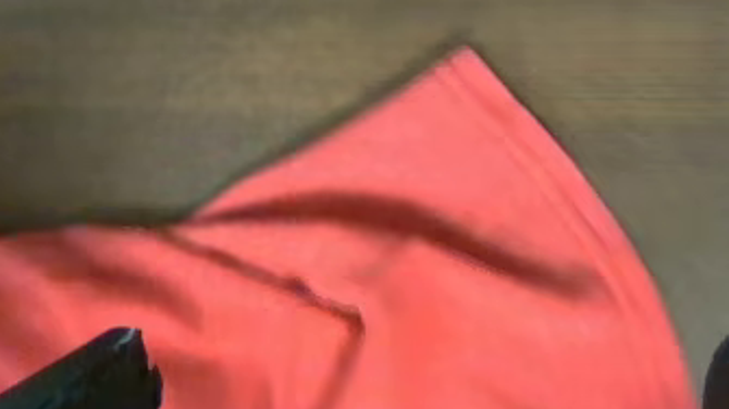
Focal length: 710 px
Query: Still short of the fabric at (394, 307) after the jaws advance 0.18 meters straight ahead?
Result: No
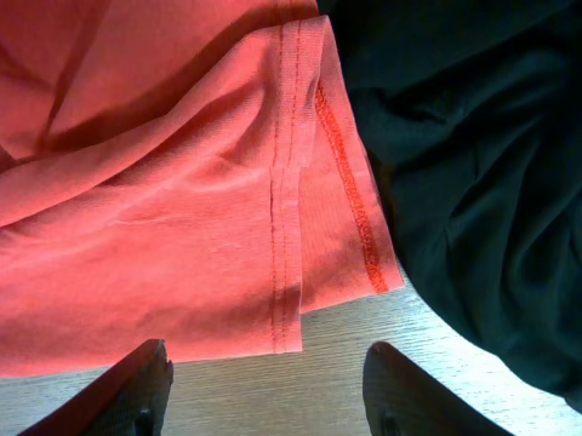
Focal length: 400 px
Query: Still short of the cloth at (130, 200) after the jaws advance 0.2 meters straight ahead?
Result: No
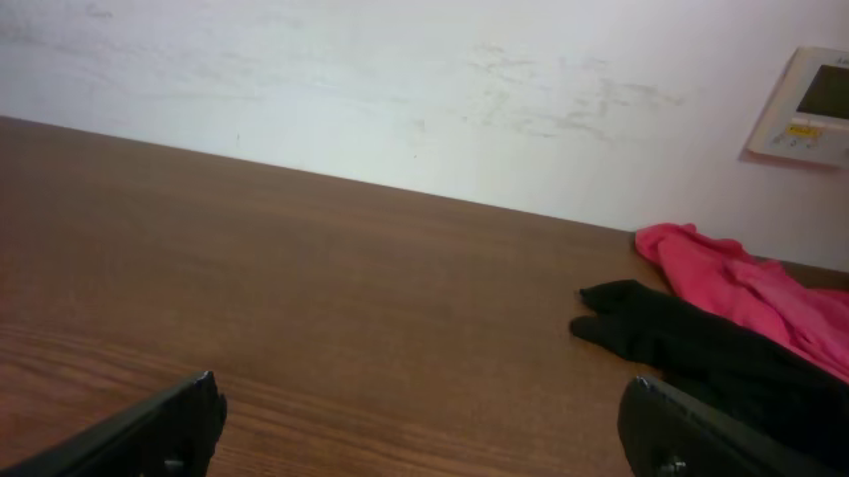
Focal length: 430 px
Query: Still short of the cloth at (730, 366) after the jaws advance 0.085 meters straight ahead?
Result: Yes
